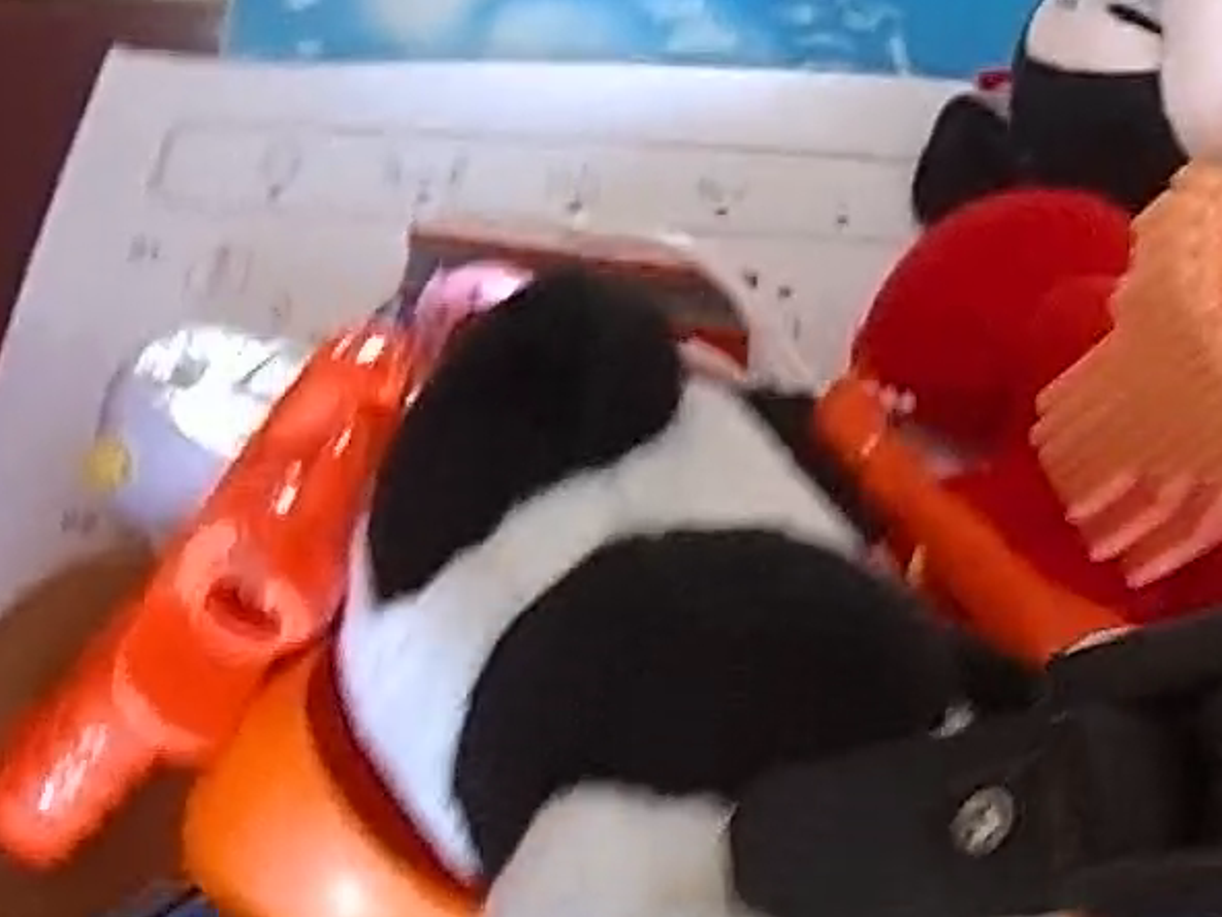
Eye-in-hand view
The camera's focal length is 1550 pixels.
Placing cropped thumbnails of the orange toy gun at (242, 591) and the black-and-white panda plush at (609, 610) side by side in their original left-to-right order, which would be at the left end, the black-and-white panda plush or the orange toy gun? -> the orange toy gun
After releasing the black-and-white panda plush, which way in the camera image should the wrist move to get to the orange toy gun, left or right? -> left
